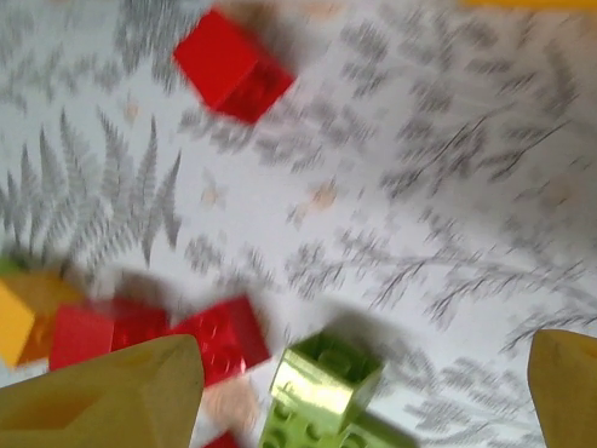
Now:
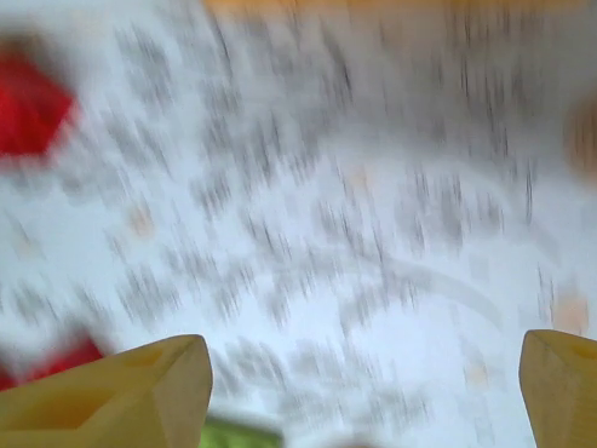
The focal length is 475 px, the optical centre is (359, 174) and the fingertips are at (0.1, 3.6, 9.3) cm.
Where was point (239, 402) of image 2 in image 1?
[380, 402]
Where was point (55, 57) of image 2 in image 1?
[284, 39]
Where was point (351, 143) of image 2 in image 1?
[559, 166]
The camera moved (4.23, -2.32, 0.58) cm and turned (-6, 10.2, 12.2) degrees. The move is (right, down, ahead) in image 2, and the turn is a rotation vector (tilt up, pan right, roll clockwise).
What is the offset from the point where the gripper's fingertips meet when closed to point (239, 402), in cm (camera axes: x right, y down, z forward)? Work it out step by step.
Match in image 1: (380, 402)
Lens distortion: small
Corrected for the turn = (380, 402) rotated by (6, -10.2, -12.2) degrees = (337, 343)
Parallax in x = 337 − 239 = 98 px
Pixels from centre = 337 − 359 = -22 px
Depth = (focal length × move right − pixels from centre × move ahead) / parallax = (475 × 4.23 − (-22) × 0.58) / 98 = (2009.25 − (-12.76)) / 98 = 2022.01 / 98 = 20.6 cm
Right of the camera = (x − centre x) × depth / focal length = (239 − 359) × 20.6 / 475 = -5.2 cm
Down from the camera = (y − centre y) × depth / focal length = (402 − 174) × 20.6 / 475 = 9.9 cm
Offset = (right, down, depth) − fingertips = (-5.2, 9.9, 20.6) − (0.1, 3.6, 9.3) = (-5.3, 6.3, 11.3) cm
Between the fingers? no
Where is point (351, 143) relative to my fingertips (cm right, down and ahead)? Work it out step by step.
Match in image 1: (559, 166)
Lens distortion: small
Corrected for the turn = (559, 166) rotated by (6, -10.2, -12.2) degrees = (457, 86)
Parallax in x = 457 − 351 = 106 px
Pixels from centre = 457 − 359 = 98 px
Depth = (focal length × move right − pixels from centre × move ahead) / parallax = (475 × 4.23 − 98 × 0.58) / 106 = (2009.25 − 56.84) / 106 = 1952.41 / 106 = 18.4 cm
Right of the camera = (x − centre x) × depth / focal length = (351 − 359) × 18.4 / 475 = -0.3 cm
Down from the camera = (y − centre y) × depth / focal length = (143 − 174) × 18.4 / 475 = -1.2 cm
Offset = (right, down, depth) − fingertips = (-0.3, -1.2, 18.4) − (0.1, 3.6, 9.3) = (-0.4, -4.8, 9.1) cm
Between the fingers? no
